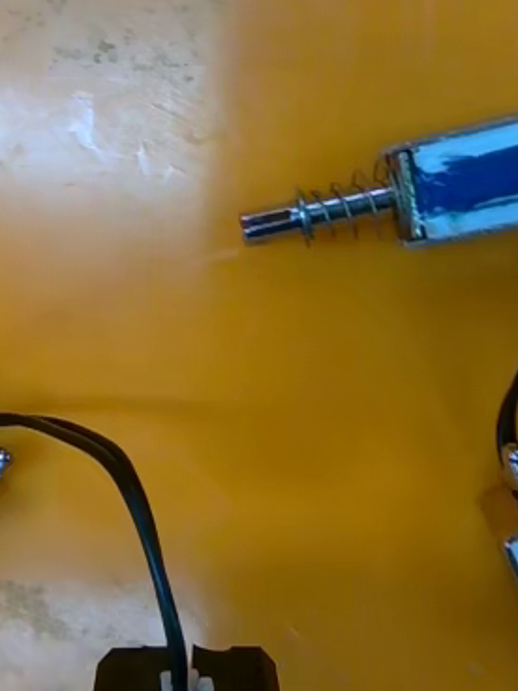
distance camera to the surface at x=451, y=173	4.1in
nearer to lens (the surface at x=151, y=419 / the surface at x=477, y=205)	the surface at x=477, y=205
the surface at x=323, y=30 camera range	4.4in
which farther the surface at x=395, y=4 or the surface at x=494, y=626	the surface at x=494, y=626
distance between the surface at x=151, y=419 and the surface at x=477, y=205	2.5in
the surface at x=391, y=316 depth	4.8in
